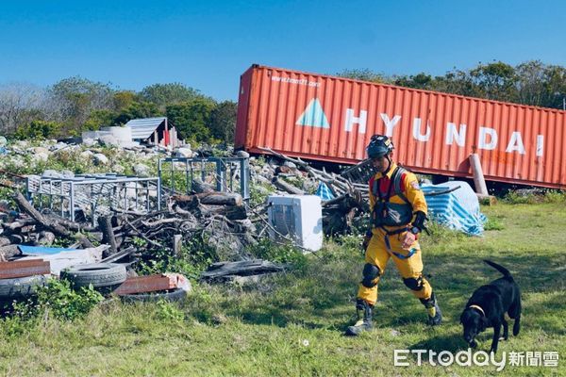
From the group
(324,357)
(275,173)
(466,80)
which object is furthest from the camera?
(466,80)

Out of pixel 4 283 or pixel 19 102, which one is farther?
pixel 19 102

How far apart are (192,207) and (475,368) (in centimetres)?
489

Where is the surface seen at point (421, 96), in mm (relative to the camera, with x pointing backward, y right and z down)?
(-16938, 4163, -2770)

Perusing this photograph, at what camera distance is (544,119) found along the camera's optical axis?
59.1 feet

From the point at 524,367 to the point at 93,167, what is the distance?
1389 centimetres

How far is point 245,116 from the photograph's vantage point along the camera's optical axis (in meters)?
15.9

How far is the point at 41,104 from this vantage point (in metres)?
41.9

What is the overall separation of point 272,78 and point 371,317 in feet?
37.5

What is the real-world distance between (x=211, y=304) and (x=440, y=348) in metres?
2.29

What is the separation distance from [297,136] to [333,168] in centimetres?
160

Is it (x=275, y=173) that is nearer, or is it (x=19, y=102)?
(x=275, y=173)

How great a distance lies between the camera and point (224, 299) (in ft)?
19.4

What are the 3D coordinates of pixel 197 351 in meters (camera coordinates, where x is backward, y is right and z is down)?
(-4.54, -0.69, 1.31)

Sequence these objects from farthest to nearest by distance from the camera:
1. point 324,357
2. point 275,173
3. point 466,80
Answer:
point 466,80 → point 275,173 → point 324,357

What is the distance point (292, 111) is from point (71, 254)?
10536 mm

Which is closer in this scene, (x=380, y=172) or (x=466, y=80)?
(x=380, y=172)

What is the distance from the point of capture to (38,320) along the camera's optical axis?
15.9ft

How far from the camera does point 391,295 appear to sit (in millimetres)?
6195

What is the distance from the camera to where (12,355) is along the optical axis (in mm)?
4352

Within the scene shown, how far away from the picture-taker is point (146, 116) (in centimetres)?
4425

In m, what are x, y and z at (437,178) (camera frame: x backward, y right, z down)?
(-17.92, 4.92, -0.32)

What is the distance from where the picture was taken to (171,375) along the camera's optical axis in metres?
4.04
